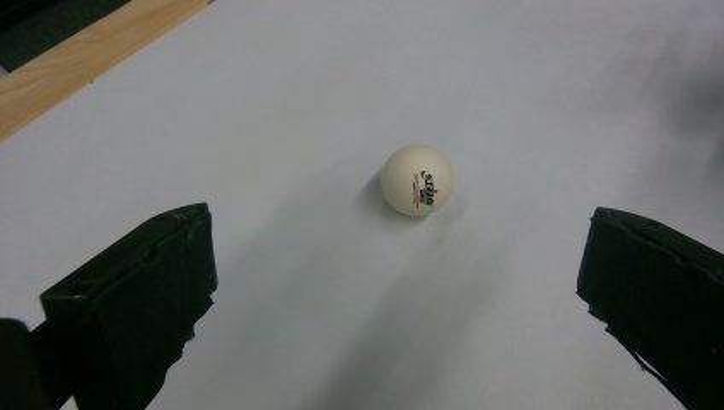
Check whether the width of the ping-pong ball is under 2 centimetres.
no

